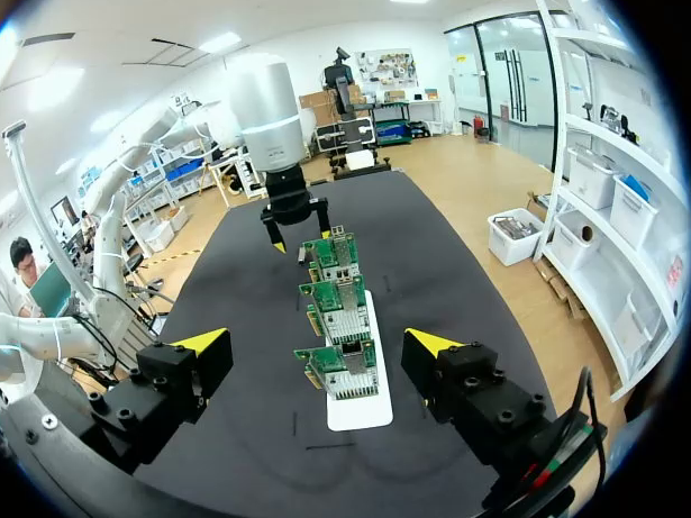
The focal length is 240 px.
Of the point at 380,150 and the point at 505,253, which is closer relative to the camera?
the point at 505,253

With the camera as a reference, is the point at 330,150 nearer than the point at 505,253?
No

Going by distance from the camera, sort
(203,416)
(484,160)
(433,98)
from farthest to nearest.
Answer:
(433,98), (484,160), (203,416)

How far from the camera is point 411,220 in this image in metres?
0.547

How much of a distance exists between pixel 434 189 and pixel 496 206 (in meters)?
0.662

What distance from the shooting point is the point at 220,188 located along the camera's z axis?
100.64 inches

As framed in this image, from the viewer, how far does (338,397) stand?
22.9 cm

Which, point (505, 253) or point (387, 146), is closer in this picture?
point (505, 253)

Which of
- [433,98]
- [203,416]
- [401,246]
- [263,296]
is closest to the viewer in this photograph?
[203,416]

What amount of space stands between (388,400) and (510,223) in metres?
1.556

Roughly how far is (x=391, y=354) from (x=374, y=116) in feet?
13.830

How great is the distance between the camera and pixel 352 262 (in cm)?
31.7

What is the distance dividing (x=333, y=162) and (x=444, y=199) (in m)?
1.247

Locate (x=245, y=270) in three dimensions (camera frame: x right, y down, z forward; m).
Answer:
(-0.235, 0.028, 0.527)

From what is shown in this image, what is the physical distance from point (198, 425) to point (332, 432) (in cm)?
20.7

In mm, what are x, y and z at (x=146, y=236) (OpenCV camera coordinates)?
(-2806, -296, 2493)

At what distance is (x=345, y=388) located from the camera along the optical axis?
8.49 inches

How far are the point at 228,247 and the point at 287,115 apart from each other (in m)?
0.446

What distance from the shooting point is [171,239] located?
261.6cm

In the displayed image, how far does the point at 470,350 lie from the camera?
7.3 cm

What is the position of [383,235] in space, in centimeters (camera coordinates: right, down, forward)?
(8.5, -5.2, 52.4)

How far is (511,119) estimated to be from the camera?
2695 mm

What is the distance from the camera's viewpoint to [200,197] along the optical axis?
375.6 cm
